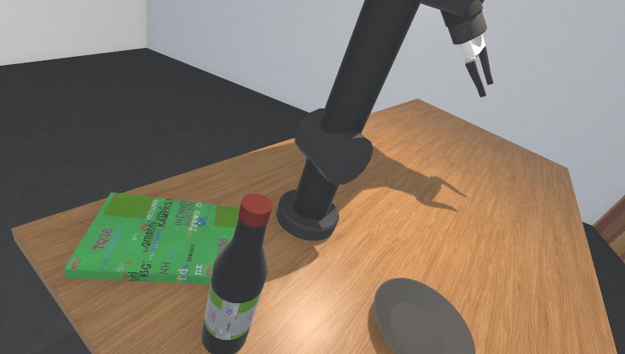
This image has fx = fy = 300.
Depth of the bottle at pixel (x=237, y=279) from the viewer? Tell me briefly. -> I'd say 12.3 inches.
Depth of the book at pixel (x=153, y=240) from the viewer? Tell me briefly. -> I'd say 18.8 inches.
Depth of the plate at pixel (x=420, y=319) from the viewer? Tell me briefly. -> I'd say 20.4 inches.
Depth of the spot at (x=74, y=337) from the viewer? Tell me briefly. -> I'd say 45.4 inches.
